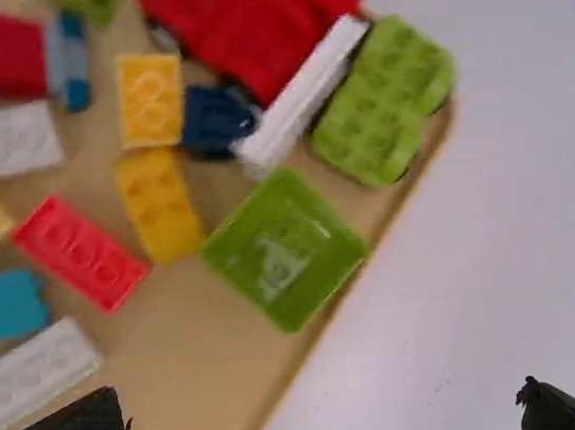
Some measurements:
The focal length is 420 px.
the red brick located at (81,251) side relative to gripper (left/right)	Left
fingertips to the red brick located at (81,251) along approach axis	132mm
